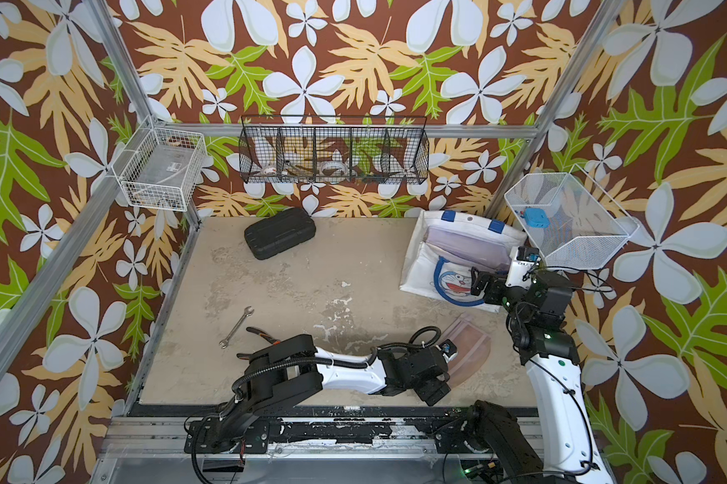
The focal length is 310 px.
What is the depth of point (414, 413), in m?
0.818
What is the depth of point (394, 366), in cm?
64.2
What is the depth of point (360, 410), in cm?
82.0
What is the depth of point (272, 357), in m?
0.514
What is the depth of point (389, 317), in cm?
96.6
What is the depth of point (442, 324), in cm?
95.6
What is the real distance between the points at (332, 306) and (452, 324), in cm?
38.0
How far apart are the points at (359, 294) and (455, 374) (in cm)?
36.1
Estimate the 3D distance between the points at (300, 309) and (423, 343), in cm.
44.5
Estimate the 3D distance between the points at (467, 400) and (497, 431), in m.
0.222
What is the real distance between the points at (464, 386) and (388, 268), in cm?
43.2
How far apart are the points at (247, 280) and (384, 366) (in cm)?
60.7
